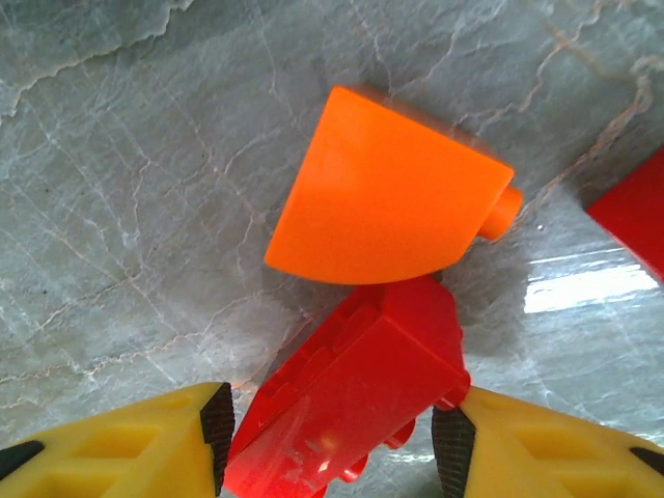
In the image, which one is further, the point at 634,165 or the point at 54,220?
the point at 54,220

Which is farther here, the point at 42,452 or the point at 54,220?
the point at 54,220

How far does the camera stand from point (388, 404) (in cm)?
7.6

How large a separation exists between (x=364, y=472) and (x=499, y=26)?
12.6 cm

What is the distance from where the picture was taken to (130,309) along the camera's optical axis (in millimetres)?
123

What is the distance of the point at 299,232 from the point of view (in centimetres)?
6.7

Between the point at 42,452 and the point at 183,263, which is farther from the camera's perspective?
the point at 183,263

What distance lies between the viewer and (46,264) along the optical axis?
123 millimetres

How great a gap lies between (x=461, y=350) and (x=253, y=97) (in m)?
0.07

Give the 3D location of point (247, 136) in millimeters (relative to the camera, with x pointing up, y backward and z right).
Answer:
(26, -95, -19)

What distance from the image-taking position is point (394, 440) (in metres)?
0.08

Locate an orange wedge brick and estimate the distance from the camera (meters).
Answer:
[384,202], 0.061 meters

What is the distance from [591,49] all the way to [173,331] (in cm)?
12.3

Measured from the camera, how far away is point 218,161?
99 millimetres

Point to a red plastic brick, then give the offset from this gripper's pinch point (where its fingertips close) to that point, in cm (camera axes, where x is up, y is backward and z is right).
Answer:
[353, 399], offset (0.6, 1.6, 0.4)

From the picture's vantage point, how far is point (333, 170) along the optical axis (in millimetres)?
61

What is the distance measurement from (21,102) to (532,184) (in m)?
0.13

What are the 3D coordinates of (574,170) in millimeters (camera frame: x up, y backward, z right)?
(16, -84, 51)

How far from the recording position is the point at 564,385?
103mm
